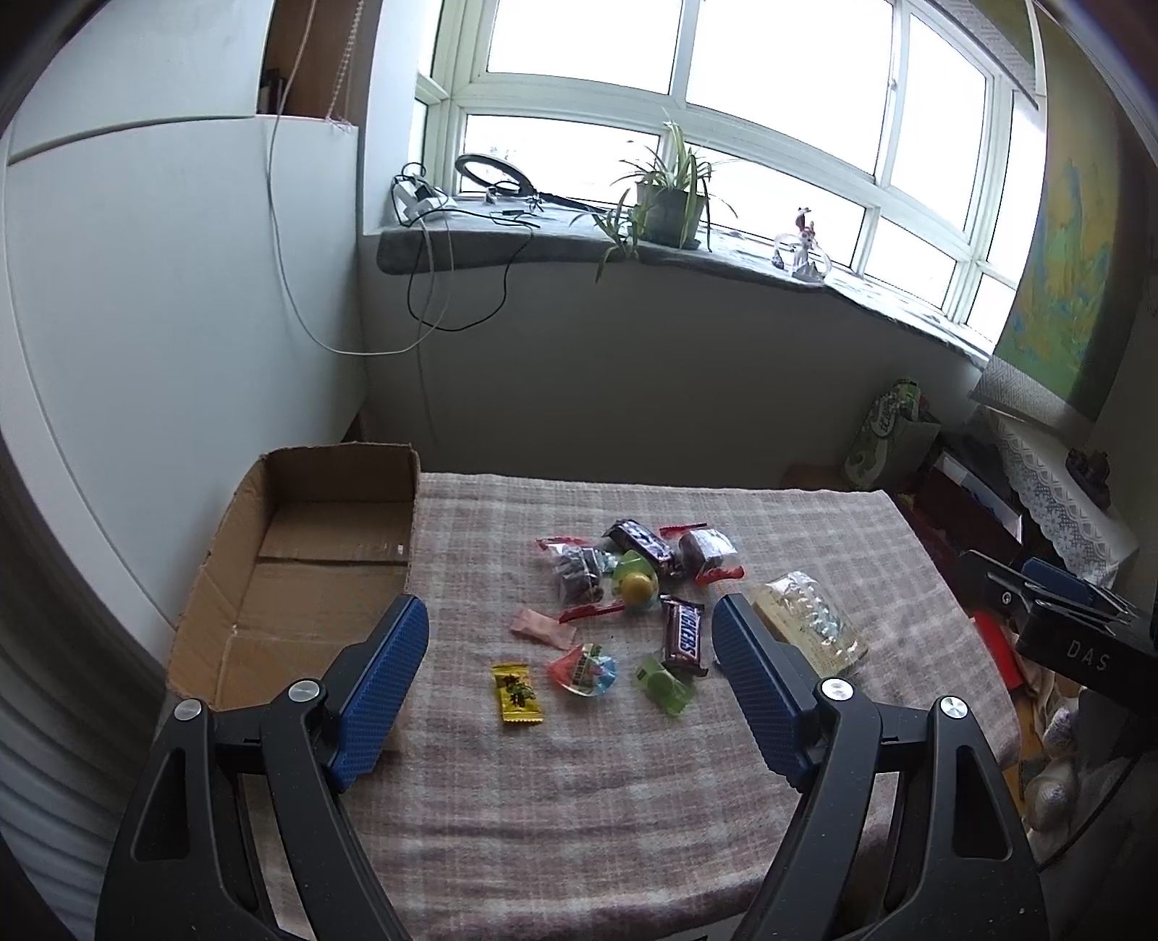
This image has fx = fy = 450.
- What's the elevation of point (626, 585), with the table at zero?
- It's 17 mm up.
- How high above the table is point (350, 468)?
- It's 43 mm up.
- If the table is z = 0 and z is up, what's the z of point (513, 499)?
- It's 0 mm up.
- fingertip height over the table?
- The drop is 191 mm.
